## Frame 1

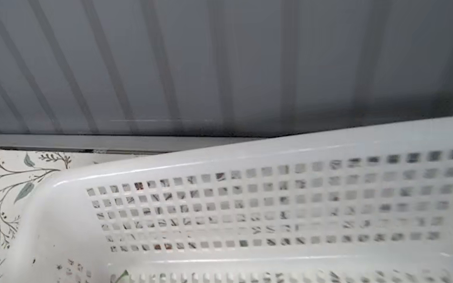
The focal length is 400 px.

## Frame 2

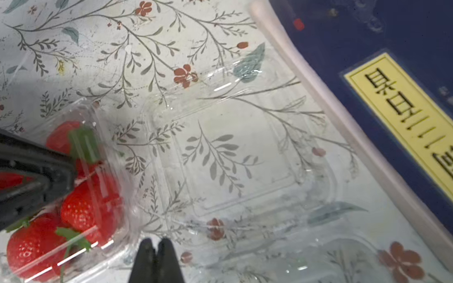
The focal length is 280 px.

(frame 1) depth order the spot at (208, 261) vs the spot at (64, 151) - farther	The spot at (64, 151)
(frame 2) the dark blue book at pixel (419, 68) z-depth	19.0 centimeters
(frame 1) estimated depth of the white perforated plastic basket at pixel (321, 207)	32.6 centimeters
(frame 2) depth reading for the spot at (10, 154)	12.0 centimeters
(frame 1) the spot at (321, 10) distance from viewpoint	35.7 centimeters
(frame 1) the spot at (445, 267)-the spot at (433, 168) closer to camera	The spot at (433, 168)
